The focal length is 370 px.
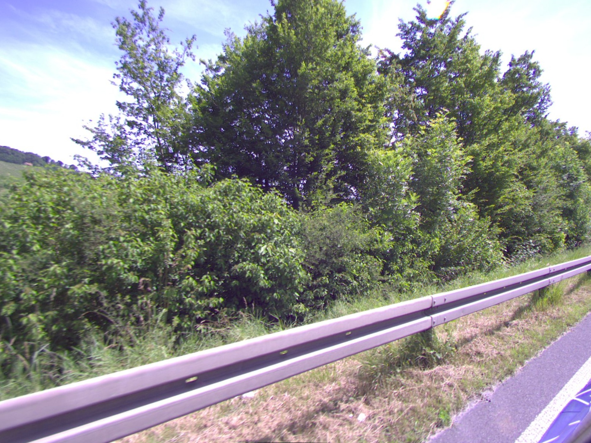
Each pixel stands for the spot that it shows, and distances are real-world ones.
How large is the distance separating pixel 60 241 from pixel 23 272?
0.49m

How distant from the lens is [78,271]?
3.90 meters

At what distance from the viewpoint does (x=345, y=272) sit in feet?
24.6

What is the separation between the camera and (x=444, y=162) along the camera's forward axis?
409 inches

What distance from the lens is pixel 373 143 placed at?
405 inches

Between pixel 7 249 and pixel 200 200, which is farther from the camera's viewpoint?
pixel 200 200

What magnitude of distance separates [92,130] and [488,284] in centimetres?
1113

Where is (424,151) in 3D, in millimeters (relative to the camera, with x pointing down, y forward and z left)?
(-1851, 10110, -3548)

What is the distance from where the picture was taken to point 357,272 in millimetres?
7299

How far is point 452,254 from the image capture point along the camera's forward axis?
9120 millimetres

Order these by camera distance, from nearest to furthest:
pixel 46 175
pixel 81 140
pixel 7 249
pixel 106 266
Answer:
pixel 106 266 < pixel 7 249 < pixel 46 175 < pixel 81 140

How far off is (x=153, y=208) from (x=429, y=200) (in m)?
7.84

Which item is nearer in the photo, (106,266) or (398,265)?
(106,266)

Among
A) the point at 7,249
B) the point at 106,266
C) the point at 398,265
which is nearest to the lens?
the point at 106,266

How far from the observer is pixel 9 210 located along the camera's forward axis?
4.23m

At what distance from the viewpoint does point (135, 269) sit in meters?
4.34

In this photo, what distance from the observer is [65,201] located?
4.29 m

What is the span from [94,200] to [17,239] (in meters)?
0.91

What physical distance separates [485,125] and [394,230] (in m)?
8.40

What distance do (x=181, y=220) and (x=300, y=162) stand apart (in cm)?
411

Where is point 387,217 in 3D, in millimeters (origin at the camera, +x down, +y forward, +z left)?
(-92, 8693, -2165)

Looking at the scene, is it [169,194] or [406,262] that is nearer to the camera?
[169,194]

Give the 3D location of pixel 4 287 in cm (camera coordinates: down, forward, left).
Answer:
(65, 370, 297)
